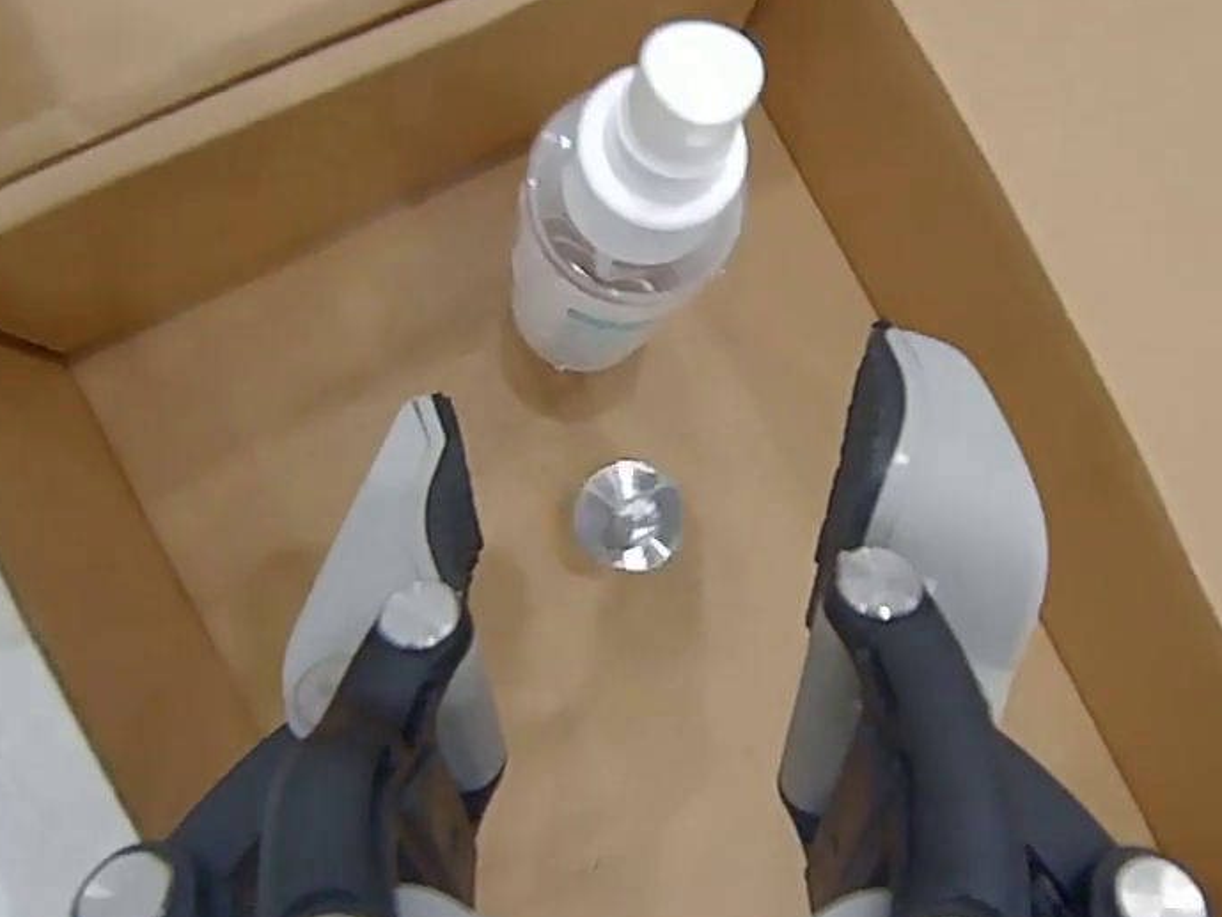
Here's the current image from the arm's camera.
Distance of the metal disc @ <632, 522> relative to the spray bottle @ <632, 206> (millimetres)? ~125 mm
